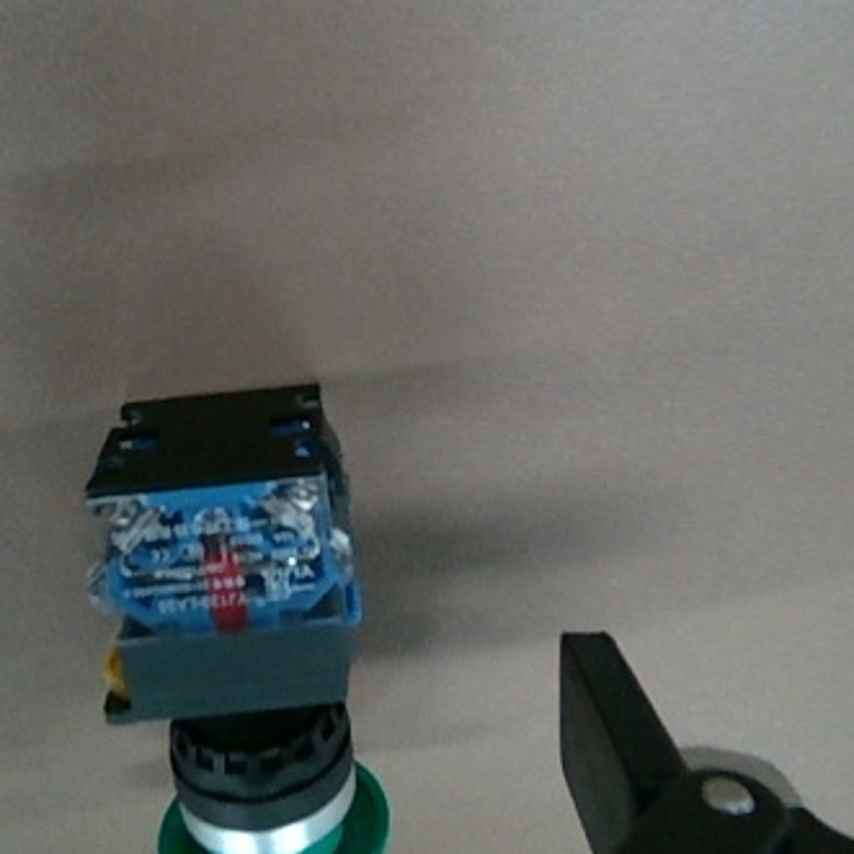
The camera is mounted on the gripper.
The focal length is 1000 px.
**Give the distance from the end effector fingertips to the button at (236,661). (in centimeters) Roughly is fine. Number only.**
3

